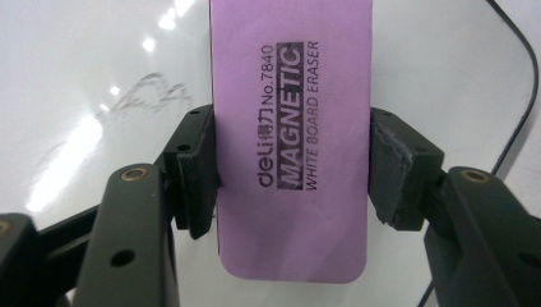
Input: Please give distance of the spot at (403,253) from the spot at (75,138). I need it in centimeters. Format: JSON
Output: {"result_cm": 19.6}
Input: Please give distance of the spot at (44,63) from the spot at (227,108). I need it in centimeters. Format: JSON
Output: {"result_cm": 13.5}
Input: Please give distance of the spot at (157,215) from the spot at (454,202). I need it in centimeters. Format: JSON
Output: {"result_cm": 7.0}
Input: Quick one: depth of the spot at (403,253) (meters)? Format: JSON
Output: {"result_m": 0.144}
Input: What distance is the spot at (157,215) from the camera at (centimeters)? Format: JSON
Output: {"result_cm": 6.1}
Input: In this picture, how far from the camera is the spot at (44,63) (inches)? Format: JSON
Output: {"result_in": 6.2}
